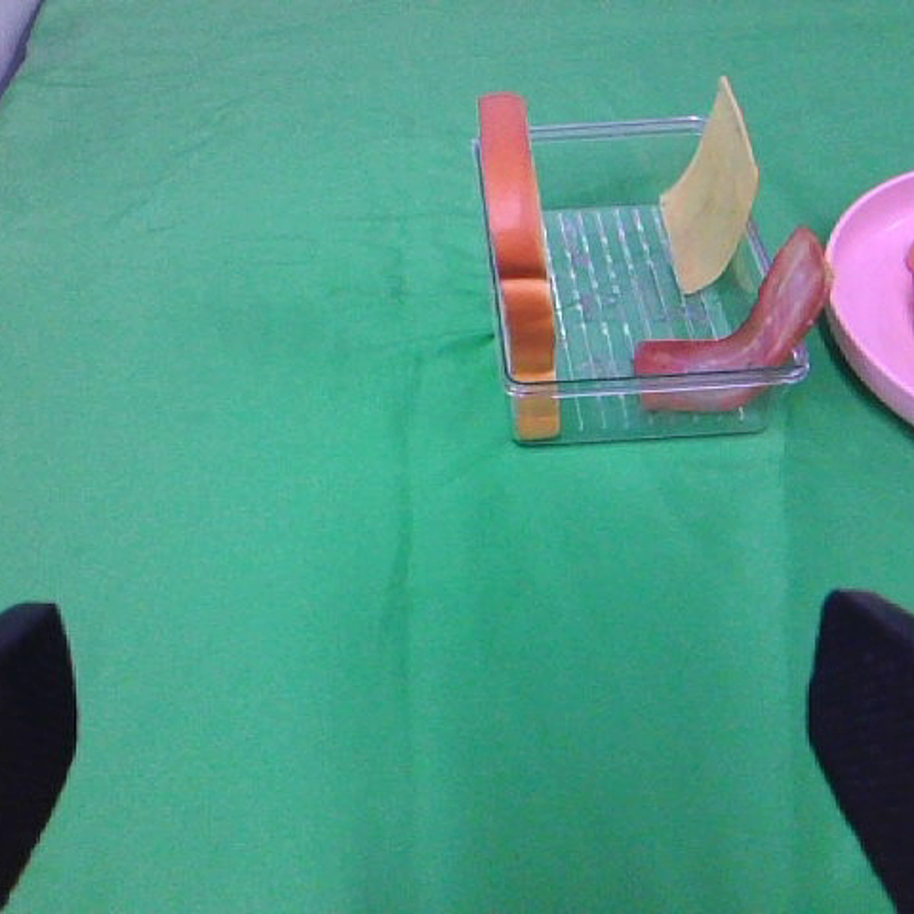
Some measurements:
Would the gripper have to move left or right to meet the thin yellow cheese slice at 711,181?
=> Right
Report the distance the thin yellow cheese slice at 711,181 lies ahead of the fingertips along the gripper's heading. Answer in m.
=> Approx. 0.401 m
